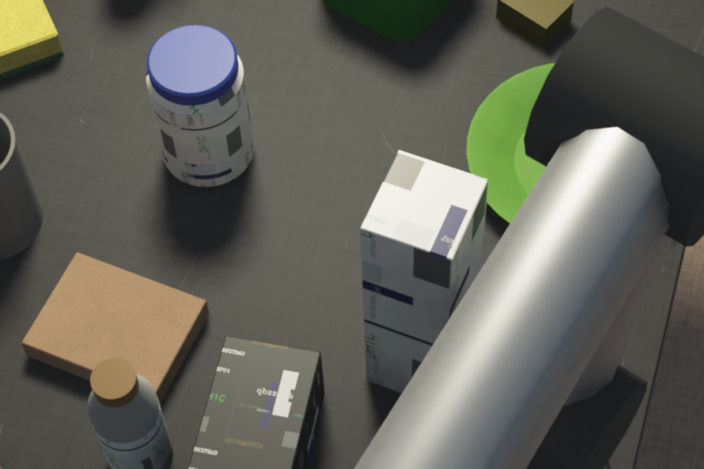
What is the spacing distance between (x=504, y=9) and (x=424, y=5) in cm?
7.1

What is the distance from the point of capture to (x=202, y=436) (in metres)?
1.038

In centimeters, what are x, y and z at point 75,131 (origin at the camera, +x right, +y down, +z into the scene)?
(-22.7, -8.5, 126.0)

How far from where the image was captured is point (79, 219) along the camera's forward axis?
3.983ft

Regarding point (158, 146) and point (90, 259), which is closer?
point (90, 259)

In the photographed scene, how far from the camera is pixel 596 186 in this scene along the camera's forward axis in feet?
2.487

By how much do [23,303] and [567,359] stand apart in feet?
1.856

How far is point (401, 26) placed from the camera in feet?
4.208

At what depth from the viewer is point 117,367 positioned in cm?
100.3

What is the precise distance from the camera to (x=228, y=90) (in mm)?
1143

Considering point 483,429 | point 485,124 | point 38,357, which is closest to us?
point 483,429

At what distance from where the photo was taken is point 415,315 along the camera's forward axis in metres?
1.017

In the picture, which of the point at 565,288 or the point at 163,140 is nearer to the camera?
the point at 565,288

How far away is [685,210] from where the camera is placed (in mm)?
767

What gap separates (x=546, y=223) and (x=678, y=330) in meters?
1.137

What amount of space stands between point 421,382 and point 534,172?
1.699 feet

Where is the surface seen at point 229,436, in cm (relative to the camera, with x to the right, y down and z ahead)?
(-8.3, 13.7, 103.7)
